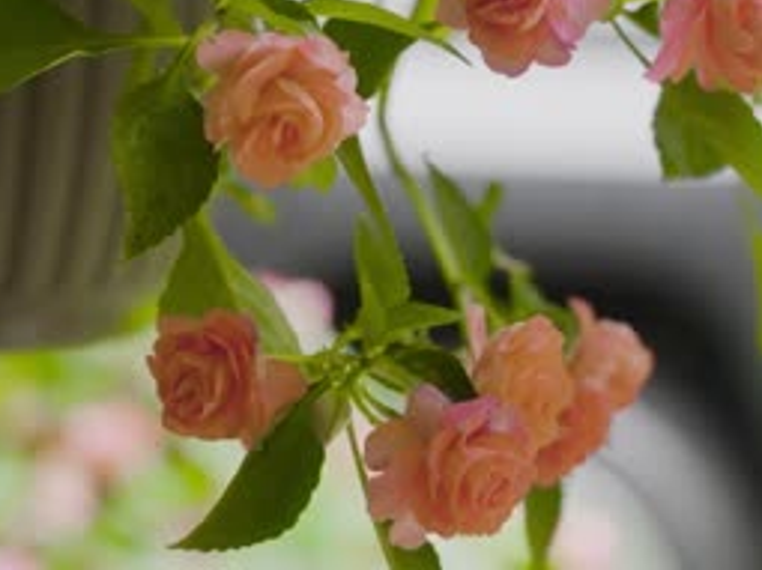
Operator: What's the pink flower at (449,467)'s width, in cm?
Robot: 4.0 centimeters
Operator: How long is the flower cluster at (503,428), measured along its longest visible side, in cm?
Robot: 7.4 centimeters
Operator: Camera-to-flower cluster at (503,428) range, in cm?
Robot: 91.5 centimeters
